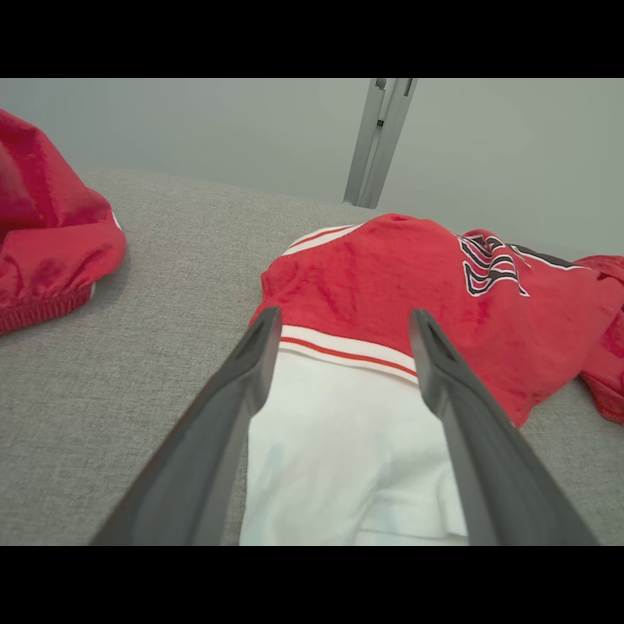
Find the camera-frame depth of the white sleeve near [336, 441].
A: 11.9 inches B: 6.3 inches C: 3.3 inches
B: 6.3 inches
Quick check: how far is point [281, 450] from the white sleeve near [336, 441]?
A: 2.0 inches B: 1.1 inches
B: 1.1 inches
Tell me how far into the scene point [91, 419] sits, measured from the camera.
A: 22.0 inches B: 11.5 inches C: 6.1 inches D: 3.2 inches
C: 6.1 inches
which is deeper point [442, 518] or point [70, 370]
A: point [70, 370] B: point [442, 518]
A: point [70, 370]
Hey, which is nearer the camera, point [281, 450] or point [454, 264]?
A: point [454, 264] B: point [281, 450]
B: point [281, 450]
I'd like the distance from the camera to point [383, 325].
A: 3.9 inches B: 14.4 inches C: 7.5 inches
C: 7.5 inches
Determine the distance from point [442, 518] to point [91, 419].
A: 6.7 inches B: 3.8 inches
A: 6.7 inches
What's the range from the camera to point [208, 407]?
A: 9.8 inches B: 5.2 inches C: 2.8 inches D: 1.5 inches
C: 2.8 inches
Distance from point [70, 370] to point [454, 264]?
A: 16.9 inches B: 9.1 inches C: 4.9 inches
B: 9.1 inches
